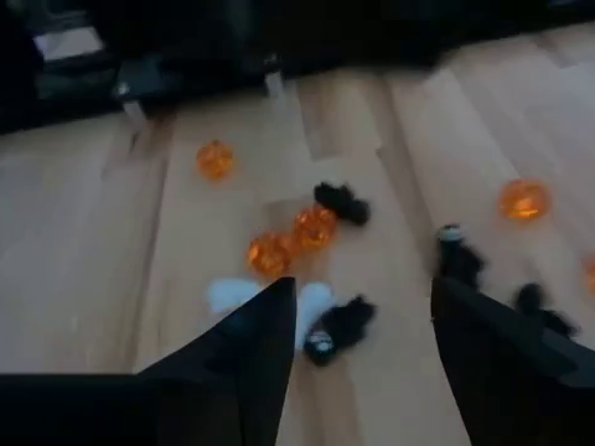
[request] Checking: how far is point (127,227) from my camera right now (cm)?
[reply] 23.7
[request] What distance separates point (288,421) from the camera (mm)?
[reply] 153
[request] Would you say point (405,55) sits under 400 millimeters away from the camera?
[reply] yes
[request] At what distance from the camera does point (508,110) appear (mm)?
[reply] 245
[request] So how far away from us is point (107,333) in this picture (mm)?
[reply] 193
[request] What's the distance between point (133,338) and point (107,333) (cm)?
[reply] 1.5
